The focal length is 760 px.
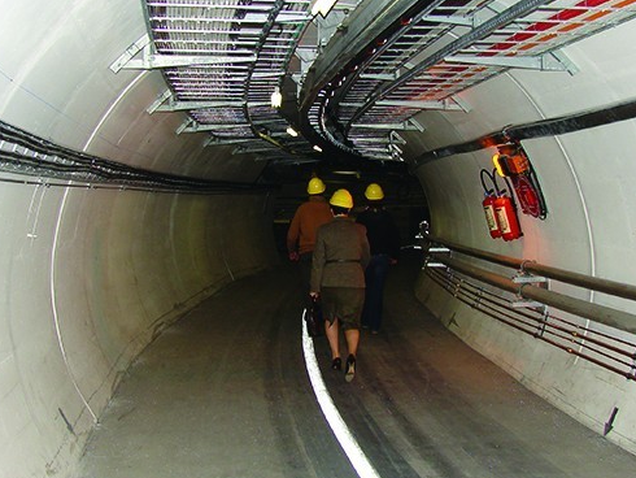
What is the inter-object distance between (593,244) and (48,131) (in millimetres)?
4922

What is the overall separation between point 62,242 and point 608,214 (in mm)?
4935

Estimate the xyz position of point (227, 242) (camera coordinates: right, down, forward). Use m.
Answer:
(-2.26, 0.08, 19.14)

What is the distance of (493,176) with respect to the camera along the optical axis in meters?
9.91

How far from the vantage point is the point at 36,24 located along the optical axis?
4078 millimetres

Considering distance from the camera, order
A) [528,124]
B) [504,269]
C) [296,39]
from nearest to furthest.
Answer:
[296,39] → [528,124] → [504,269]

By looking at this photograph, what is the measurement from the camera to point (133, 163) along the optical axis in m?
9.12

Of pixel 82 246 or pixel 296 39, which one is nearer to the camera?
pixel 296 39

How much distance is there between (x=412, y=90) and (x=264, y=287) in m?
9.20

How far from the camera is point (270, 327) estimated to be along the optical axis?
1154 cm

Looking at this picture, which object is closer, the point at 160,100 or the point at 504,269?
the point at 160,100

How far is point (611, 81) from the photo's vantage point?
226 inches

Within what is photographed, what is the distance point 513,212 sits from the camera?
9.27 metres

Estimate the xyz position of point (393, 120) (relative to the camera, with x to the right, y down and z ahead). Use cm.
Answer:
(111, -174, 1111)

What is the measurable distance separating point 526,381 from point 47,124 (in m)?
5.33

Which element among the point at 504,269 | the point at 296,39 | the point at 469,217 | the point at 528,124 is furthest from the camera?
the point at 469,217

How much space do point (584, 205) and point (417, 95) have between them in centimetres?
246

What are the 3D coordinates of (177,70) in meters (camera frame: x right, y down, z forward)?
(-1.32, -1.58, 7.10)

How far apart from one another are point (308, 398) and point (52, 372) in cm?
257

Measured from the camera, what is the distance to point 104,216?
8689 millimetres

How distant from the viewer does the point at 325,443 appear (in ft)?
20.7

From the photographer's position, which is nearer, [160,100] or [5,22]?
[5,22]

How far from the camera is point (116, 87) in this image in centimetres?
649
